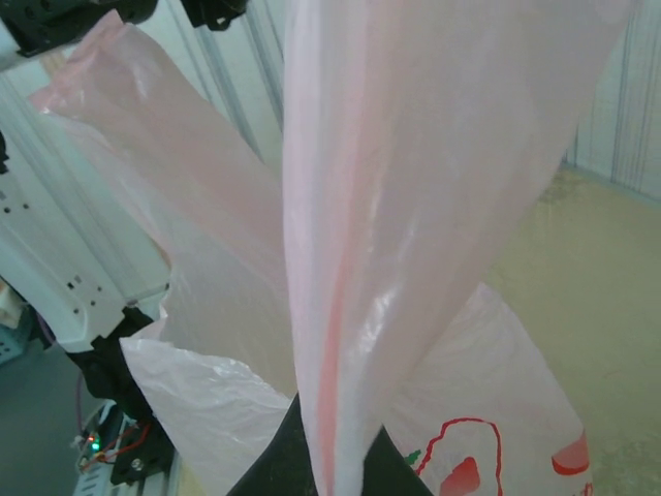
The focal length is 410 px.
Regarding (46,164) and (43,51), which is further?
(46,164)

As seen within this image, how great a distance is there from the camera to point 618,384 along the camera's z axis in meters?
0.388

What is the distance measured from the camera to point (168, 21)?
24.09 inches

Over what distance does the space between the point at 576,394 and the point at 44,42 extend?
50.0cm

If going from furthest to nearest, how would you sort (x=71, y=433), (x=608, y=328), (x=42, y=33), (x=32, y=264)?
1. (x=71, y=433)
2. (x=608, y=328)
3. (x=32, y=264)
4. (x=42, y=33)

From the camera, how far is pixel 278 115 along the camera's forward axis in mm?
708

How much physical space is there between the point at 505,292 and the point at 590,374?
146 millimetres

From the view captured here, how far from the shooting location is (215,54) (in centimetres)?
64.5

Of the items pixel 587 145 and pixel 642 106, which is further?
pixel 587 145

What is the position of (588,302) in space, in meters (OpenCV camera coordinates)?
(0.309, 0.067, 0.480)

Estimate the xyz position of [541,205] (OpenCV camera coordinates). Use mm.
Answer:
(353, -67, 669)

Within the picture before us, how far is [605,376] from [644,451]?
7.5 cm

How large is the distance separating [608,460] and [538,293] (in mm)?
213

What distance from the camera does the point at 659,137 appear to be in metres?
0.586

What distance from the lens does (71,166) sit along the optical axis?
68.1cm

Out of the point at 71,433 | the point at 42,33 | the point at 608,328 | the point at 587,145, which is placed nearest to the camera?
the point at 42,33

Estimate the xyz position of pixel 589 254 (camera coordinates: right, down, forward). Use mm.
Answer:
(352, 12, 545)

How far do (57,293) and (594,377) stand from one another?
1.787 feet

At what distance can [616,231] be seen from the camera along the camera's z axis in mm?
566

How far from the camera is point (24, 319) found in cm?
74.2

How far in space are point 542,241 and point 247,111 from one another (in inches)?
20.29

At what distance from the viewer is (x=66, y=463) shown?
20.00 inches
